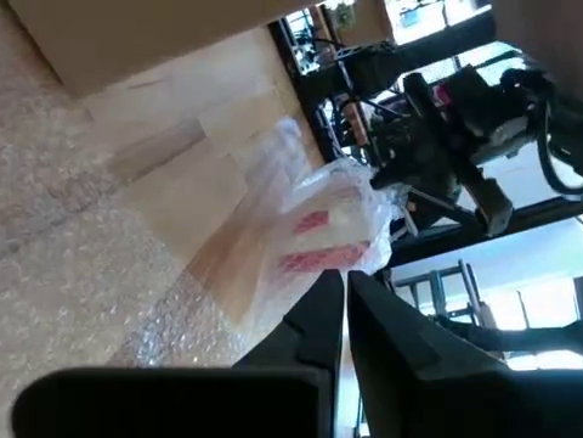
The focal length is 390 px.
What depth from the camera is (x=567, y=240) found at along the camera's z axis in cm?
303.4

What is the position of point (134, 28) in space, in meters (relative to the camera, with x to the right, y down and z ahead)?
(-0.078, -0.094, 0.198)

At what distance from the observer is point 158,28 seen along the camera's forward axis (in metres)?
0.196

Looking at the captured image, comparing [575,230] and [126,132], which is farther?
[575,230]

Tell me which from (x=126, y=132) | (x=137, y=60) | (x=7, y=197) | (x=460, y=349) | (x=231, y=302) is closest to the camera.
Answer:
(x=460, y=349)

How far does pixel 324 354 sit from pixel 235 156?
0.345 meters

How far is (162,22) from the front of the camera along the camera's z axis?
0.194 meters

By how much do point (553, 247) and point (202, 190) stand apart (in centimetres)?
354.6

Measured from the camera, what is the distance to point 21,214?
18.0 cm

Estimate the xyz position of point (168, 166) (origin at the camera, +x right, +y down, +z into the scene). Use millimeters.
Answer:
(-89, -38, 290)

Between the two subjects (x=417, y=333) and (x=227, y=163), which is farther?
(x=227, y=163)

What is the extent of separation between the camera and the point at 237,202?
36.8 cm

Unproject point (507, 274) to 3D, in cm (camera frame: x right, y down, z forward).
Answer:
(185.3, 47.5, 327.3)

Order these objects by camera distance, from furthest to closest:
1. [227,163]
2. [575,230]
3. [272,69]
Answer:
[575,230]
[272,69]
[227,163]

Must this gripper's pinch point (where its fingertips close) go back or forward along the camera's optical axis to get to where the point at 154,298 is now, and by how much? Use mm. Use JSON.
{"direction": "forward", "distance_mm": 131}

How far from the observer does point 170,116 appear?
309 mm

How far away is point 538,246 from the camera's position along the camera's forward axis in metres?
3.126

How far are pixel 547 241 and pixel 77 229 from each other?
363.1cm

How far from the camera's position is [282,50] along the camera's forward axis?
65.5cm

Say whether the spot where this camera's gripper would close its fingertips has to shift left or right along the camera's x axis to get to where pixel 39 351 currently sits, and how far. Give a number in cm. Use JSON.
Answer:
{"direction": "left", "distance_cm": 12.3}

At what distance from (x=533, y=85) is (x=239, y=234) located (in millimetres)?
302

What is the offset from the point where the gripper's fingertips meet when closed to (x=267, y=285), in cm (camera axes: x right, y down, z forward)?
(-3.7, 4.1, 25.7)

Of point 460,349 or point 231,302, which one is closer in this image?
point 460,349

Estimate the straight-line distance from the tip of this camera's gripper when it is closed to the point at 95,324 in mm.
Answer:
148

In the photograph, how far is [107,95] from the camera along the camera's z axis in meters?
0.252

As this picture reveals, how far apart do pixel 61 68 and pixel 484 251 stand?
3548 mm

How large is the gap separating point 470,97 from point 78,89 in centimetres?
32.2
